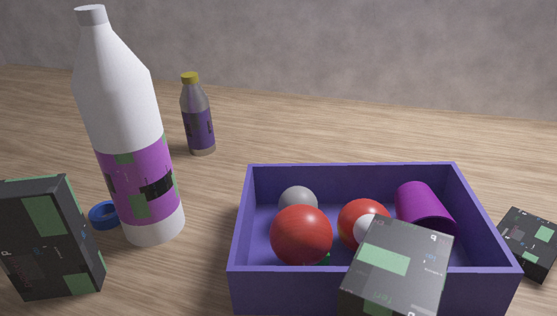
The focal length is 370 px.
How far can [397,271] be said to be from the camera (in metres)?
0.27

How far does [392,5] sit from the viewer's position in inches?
30.10

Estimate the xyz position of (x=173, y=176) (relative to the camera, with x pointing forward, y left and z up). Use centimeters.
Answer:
(51.9, 14.6, -2.5)

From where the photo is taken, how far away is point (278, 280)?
0.39 m

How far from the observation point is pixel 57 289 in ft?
1.49

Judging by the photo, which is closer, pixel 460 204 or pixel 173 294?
pixel 173 294

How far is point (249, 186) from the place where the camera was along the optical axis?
51.6cm

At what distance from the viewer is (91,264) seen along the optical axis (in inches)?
17.67

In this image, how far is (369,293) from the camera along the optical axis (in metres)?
0.26

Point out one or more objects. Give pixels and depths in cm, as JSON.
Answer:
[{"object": "bottle", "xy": [196, 116], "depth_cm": 67.5}, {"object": "box", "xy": [47, 239], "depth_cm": 41.1}]

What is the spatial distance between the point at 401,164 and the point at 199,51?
2.170ft

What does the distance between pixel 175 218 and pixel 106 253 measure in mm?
105

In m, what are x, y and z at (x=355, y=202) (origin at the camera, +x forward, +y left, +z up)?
(0.478, -0.099, -0.057)

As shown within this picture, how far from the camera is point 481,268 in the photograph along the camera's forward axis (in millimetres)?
377

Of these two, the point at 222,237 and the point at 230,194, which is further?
the point at 230,194

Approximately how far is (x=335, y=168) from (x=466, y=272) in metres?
0.22

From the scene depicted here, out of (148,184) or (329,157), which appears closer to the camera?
(148,184)

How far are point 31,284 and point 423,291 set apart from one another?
44.0 centimetres
